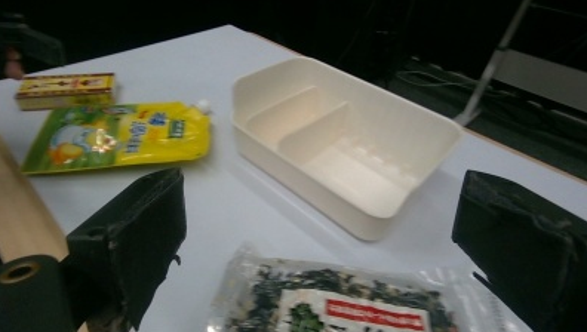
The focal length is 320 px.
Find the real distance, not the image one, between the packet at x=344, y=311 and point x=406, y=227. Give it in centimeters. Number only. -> 14.0
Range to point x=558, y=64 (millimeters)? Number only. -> 1439
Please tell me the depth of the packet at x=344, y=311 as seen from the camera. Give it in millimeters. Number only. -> 247
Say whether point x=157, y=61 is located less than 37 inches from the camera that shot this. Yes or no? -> yes
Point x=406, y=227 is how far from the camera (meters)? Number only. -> 0.350
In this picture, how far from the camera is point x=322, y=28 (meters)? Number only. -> 1.664
